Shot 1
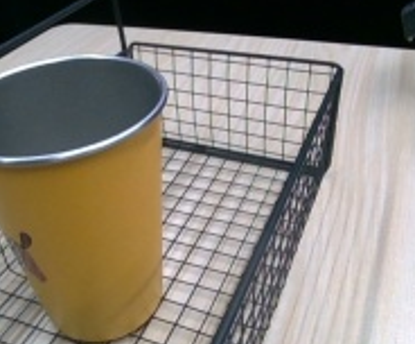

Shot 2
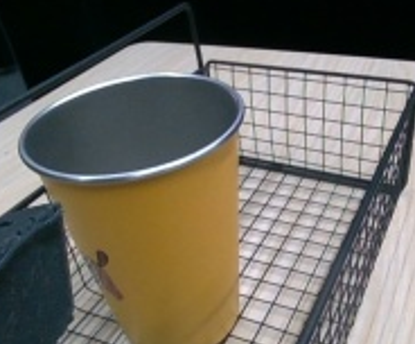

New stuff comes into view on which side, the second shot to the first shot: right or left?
Right

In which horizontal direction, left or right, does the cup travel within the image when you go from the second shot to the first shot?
Left

